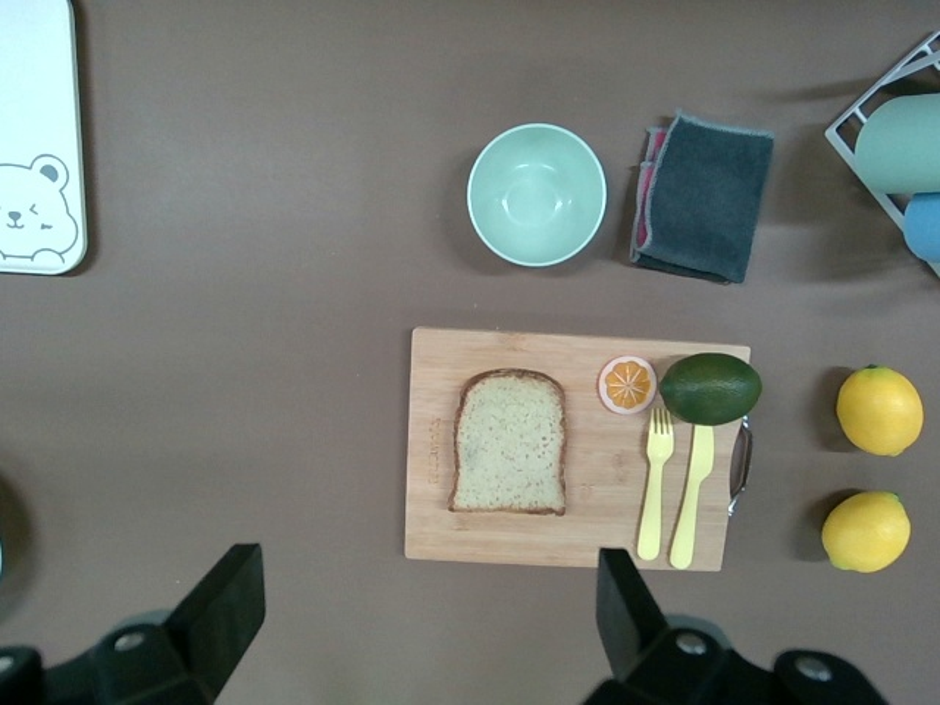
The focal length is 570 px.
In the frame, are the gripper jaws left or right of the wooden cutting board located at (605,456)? Left.
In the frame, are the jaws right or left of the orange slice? Left.
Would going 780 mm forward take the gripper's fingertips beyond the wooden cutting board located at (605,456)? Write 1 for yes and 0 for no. 1
